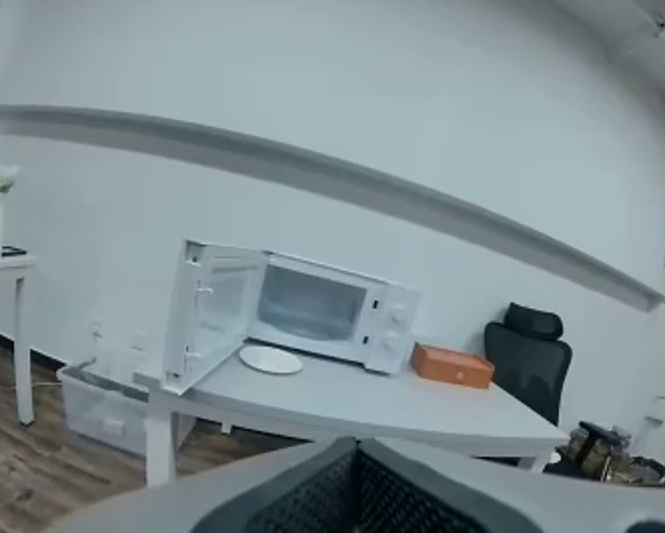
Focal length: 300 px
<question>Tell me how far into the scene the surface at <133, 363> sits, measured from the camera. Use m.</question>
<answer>1.41 m.</answer>
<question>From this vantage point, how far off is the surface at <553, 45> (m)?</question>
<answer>1.38 m.</answer>
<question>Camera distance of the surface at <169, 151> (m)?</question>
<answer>1.41 m.</answer>
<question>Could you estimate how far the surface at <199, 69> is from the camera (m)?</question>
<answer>1.28 m.</answer>
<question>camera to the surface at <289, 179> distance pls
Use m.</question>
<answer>1.45 m.</answer>
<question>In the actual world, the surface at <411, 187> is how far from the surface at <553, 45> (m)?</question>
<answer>1.38 m.</answer>
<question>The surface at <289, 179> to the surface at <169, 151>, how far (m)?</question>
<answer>0.64 m.</answer>
